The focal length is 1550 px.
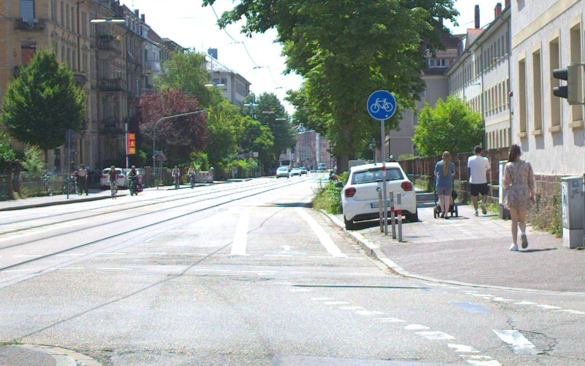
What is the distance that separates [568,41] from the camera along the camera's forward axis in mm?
27843

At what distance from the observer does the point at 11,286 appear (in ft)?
63.0

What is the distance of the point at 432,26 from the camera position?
2292 inches

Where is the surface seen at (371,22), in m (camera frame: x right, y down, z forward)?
(2.59, -5.21, 50.90)

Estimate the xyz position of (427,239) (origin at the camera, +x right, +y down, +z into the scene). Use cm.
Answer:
(251, 105, 2872)

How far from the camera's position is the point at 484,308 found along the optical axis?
640 inches

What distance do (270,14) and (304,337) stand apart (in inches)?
2088

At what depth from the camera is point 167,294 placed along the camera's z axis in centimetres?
1823

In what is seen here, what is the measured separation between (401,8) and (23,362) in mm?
40787

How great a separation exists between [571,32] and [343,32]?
24.9 meters

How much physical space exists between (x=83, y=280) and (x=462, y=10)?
4403 centimetres

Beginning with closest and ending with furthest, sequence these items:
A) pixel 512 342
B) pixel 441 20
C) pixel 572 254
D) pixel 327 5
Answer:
pixel 512 342 → pixel 572 254 → pixel 327 5 → pixel 441 20

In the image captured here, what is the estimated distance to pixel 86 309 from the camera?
16071 mm

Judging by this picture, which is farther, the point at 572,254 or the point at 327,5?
the point at 327,5

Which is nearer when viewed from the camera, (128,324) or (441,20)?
(128,324)

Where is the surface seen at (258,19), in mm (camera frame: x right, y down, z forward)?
(-1450, -6898, 65950)

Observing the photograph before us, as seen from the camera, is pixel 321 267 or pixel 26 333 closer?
pixel 26 333

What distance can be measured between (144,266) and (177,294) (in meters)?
4.71

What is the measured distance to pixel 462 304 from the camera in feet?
55.6

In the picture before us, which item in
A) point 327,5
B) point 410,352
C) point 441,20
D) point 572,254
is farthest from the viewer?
point 441,20

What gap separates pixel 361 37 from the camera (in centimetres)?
5102

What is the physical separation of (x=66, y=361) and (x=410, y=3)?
1581 inches

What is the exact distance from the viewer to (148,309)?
16217 mm
